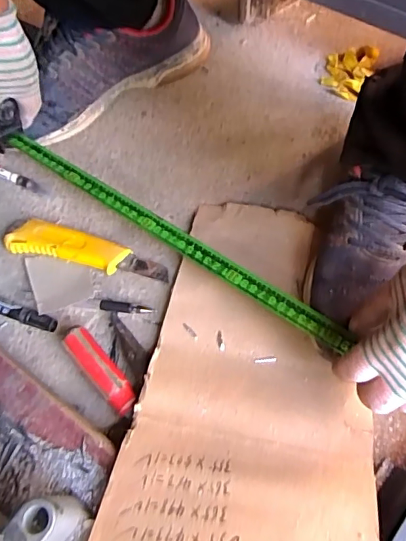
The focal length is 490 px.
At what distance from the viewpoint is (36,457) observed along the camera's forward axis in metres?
0.379

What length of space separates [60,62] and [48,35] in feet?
0.133

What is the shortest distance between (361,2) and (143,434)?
18.33 inches

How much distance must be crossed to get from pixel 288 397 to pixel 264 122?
322mm

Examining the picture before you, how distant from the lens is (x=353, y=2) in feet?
1.653

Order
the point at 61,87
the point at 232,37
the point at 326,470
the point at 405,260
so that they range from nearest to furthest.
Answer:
the point at 326,470
the point at 405,260
the point at 61,87
the point at 232,37

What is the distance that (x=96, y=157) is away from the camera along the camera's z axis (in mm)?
562

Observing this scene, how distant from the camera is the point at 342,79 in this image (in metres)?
0.583

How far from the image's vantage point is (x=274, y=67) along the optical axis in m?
0.612

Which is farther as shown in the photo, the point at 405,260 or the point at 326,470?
the point at 405,260

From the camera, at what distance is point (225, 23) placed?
0.650m

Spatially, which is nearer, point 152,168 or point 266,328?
point 266,328

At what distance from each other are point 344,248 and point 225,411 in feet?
0.554

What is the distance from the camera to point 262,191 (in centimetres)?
52.1

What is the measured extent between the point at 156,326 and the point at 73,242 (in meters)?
0.119

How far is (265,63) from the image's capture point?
616mm

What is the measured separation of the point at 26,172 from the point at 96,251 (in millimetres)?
153

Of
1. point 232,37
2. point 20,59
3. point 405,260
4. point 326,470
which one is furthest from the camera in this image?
point 232,37

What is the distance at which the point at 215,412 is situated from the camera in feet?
1.296

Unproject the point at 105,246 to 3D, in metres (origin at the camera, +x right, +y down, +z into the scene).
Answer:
(-0.095, -0.023, 0.484)

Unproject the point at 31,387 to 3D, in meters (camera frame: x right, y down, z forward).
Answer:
(-0.139, 0.095, 0.402)

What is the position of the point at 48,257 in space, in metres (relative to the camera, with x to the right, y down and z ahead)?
(-0.156, -0.013, 0.502)
